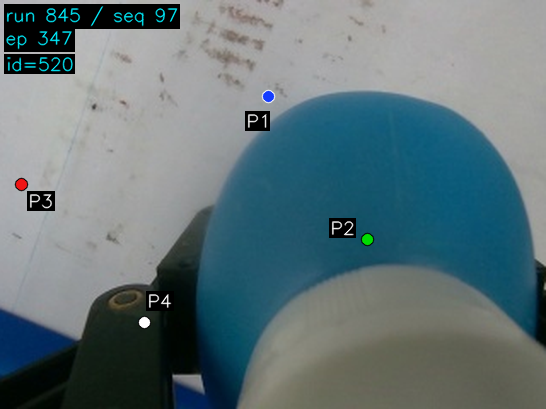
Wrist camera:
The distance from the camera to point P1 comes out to 20 cm.
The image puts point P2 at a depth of 7 cm.
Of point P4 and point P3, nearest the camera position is point P4.
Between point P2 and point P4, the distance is 5 cm.
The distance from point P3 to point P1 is 15 cm.
